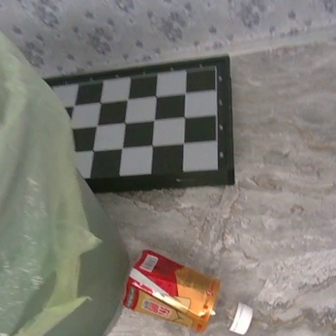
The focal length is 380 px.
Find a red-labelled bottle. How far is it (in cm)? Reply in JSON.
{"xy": [176, 291], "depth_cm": 37.3}
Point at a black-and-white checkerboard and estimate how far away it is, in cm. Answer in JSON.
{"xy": [141, 124], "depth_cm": 49.5}
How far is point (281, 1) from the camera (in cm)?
53.3
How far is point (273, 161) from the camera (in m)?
0.477
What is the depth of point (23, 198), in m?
0.187
